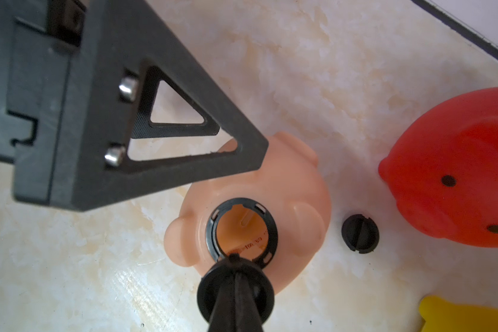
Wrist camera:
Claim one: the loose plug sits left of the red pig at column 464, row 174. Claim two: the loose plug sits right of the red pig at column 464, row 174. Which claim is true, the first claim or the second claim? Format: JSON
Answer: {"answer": "the first claim"}
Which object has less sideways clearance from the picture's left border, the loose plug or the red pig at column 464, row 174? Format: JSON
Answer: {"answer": "the loose plug"}
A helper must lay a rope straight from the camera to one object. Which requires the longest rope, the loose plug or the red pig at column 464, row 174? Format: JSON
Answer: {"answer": "the loose plug"}
